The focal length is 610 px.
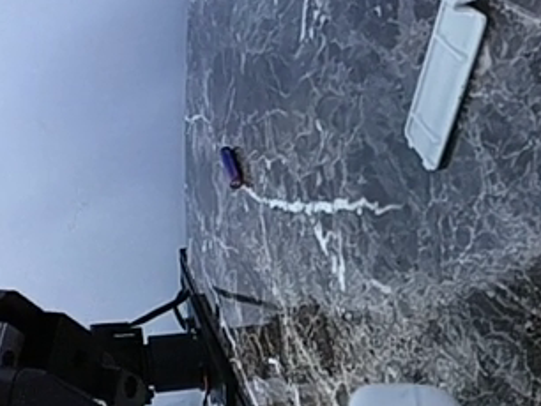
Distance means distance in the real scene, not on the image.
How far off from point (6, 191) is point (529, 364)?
708 millimetres

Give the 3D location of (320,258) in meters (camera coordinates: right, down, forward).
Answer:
(0.025, 0.028, 0.306)

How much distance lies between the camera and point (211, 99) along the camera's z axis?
1.850ft

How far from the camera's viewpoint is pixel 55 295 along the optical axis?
2.571 feet

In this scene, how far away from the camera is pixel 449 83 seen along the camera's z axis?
18.1 cm

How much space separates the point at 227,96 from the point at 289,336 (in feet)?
0.720

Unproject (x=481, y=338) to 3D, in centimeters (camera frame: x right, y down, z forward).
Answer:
(6.4, 4.3, 17.7)

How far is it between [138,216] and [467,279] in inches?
25.54

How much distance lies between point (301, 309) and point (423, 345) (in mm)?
135

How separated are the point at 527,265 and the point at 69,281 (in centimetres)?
72.3

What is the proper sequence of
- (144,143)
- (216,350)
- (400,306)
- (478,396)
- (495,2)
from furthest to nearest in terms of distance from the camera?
1. (144,143)
2. (216,350)
3. (400,306)
4. (478,396)
5. (495,2)

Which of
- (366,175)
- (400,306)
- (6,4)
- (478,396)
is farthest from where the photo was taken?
(6,4)

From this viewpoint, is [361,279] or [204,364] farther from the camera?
[204,364]

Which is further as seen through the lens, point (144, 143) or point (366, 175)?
point (144, 143)

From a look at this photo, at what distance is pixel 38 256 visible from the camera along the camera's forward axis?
765 millimetres

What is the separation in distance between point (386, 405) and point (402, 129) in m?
0.167

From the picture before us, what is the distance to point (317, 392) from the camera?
0.330m

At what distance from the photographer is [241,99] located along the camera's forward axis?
452mm

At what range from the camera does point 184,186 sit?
2.583ft

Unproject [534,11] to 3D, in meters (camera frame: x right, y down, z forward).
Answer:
(0.068, -0.050, 0.142)

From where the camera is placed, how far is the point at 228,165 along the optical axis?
473 millimetres

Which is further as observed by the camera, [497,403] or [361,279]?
[361,279]

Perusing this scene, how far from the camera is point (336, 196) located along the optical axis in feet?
0.924
